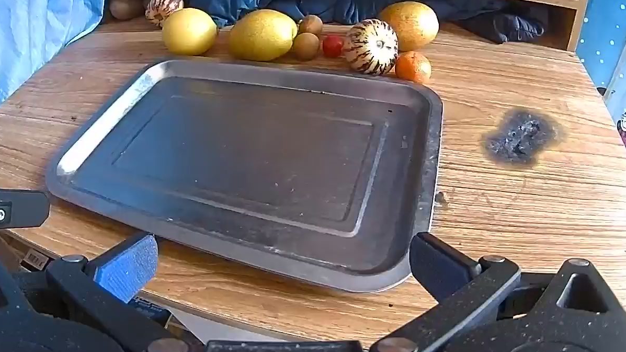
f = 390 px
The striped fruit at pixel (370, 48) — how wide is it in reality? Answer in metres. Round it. Around 0.05 metres
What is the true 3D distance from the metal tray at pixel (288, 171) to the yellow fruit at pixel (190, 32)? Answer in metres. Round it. Around 0.22 metres
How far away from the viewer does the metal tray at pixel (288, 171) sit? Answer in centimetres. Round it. Around 26 centimetres
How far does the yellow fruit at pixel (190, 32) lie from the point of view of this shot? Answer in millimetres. Around 401 millimetres
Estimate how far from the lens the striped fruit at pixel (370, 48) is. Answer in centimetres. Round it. Around 32 centimetres
